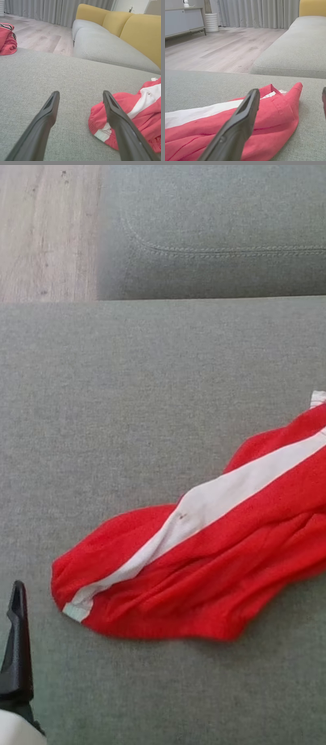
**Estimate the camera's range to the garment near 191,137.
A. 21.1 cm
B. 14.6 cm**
A. 21.1 cm

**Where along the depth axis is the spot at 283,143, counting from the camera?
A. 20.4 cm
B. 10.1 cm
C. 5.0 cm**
A. 20.4 cm

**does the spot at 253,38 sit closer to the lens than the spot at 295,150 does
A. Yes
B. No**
B. No

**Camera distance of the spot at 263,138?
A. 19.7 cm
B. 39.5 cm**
A. 19.7 cm

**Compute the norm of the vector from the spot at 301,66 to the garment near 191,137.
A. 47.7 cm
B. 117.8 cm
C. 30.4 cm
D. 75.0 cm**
A. 47.7 cm

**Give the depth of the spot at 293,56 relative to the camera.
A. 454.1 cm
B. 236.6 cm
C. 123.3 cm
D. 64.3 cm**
D. 64.3 cm

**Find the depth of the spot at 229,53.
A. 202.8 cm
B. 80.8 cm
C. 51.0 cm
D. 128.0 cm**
A. 202.8 cm

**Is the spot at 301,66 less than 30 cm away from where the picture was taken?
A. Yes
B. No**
B. No

